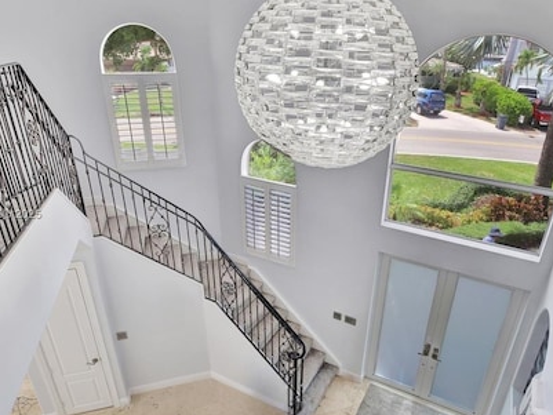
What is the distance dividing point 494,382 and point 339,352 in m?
2.03

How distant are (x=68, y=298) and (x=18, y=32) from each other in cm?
316

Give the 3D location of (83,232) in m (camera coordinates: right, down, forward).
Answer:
(-1.98, 0.26, 4.38)

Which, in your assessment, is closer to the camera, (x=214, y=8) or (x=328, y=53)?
(x=328, y=53)

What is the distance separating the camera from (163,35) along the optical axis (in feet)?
17.8

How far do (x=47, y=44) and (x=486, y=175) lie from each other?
17.4 ft

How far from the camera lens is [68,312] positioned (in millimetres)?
4948

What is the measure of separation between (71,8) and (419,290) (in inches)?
215

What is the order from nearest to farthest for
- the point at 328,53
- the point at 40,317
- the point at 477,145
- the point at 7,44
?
the point at 328,53, the point at 40,317, the point at 477,145, the point at 7,44

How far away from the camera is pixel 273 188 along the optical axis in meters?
5.58

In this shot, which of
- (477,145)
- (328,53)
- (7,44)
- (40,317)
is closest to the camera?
(328,53)

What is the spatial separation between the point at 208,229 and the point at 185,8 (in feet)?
10.1

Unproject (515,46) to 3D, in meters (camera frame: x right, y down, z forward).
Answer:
(2.22, -1.50, 3.68)

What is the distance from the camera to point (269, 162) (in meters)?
5.59

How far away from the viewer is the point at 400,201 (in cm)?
472

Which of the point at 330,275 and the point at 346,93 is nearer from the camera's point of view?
the point at 346,93

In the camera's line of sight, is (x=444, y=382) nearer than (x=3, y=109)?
No

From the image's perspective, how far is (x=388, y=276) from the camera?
5.17 metres

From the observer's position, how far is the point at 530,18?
3466 mm

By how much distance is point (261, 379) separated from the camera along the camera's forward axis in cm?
541

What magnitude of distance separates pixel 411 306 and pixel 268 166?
2663 millimetres

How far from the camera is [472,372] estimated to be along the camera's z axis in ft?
16.5

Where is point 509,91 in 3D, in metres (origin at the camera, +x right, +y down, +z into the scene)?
(2.30, -1.14, 3.90)
